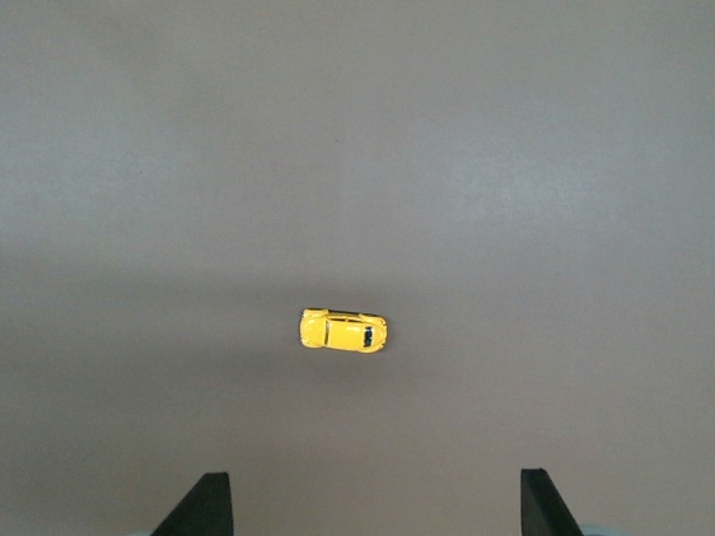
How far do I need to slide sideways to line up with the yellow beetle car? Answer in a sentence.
The side offset from the fingertips to the yellow beetle car works out to 5.7 centimeters left.

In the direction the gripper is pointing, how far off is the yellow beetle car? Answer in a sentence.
Along the tool axis, the yellow beetle car sits beyond the tool tip by 41.4 centimeters.

